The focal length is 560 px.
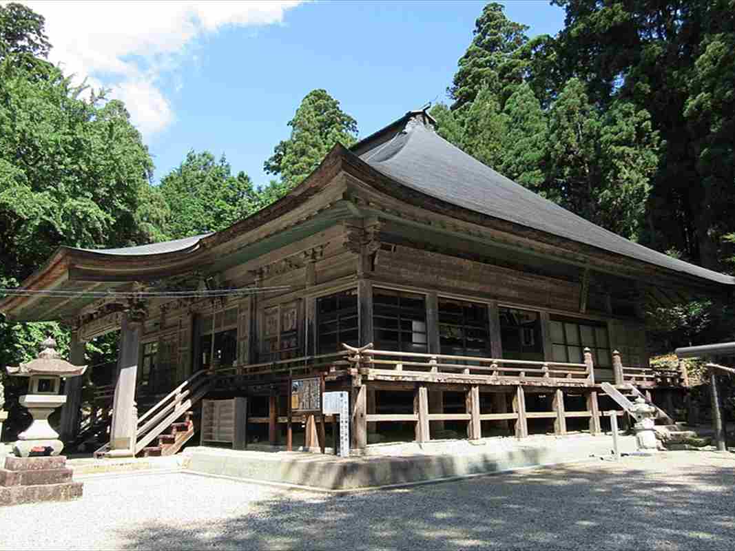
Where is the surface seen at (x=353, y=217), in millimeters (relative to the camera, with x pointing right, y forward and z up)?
(-265, 10162, 1051)

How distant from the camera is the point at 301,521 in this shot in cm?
559

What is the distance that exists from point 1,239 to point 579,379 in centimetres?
2152

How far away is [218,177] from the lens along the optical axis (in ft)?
125

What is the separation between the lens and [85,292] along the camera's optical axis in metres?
12.1

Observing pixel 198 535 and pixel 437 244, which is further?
pixel 437 244

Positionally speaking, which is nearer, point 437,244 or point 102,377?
point 437,244

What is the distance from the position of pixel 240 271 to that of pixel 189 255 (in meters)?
2.16

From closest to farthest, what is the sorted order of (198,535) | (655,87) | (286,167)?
(198,535), (655,87), (286,167)

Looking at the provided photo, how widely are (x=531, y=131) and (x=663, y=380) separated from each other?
1718 centimetres

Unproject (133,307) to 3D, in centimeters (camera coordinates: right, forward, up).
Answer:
(-469, 1114, -64)

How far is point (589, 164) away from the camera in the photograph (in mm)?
24928

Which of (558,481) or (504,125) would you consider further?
(504,125)

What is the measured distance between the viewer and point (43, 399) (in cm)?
817

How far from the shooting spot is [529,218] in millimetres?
13105

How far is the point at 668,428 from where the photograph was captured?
1251cm

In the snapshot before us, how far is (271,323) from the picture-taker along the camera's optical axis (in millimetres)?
12805

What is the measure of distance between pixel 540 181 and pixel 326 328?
59.4ft

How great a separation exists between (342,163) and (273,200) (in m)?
25.0

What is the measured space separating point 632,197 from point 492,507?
21167 mm

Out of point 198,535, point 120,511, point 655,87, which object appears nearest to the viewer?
point 198,535

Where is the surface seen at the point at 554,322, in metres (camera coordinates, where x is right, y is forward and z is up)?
(4.80, 14.31, -1.21)

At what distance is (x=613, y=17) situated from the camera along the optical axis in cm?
2785
